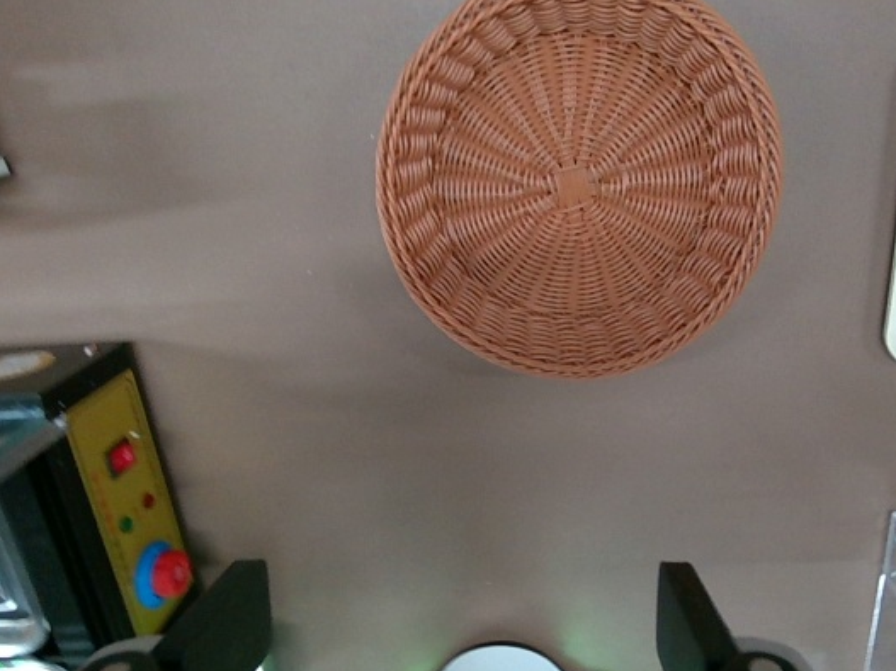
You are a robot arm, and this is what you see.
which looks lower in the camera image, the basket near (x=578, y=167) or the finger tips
The finger tips.

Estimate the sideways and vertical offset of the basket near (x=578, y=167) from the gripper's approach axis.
2.4 inches right, then 5.6 inches up.

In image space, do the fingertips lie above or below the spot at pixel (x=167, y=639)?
Above.

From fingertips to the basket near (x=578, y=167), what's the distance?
About 16.1 inches.

